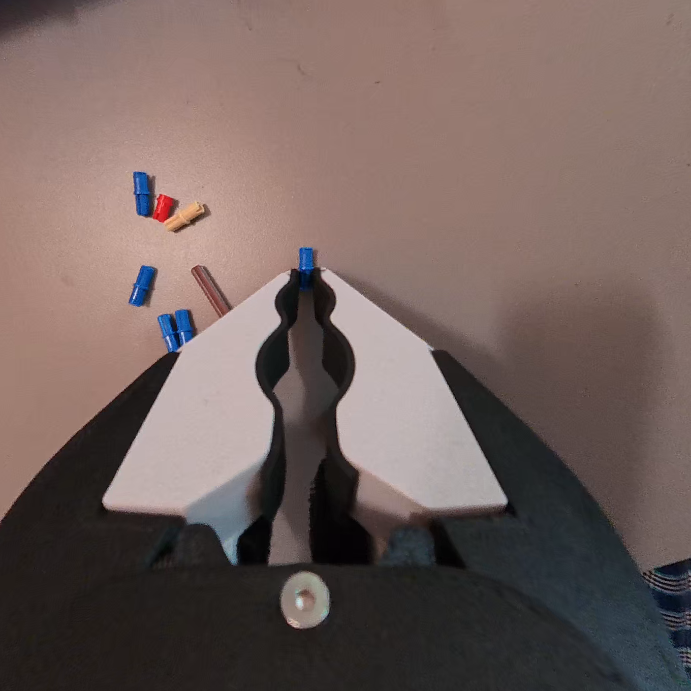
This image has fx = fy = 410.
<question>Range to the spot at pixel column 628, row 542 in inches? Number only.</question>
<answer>6.7</answer>
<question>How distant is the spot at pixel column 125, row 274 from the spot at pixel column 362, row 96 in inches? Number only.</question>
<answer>4.4</answer>
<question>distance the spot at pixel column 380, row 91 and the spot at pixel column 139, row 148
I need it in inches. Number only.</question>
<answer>3.6</answer>
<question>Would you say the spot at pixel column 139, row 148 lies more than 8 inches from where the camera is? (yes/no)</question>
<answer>no</answer>
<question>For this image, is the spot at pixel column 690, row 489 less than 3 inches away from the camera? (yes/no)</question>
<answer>no</answer>
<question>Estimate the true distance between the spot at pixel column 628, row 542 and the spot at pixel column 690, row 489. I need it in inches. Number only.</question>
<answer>1.2</answer>
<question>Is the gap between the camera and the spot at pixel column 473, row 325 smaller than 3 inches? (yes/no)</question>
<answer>no</answer>
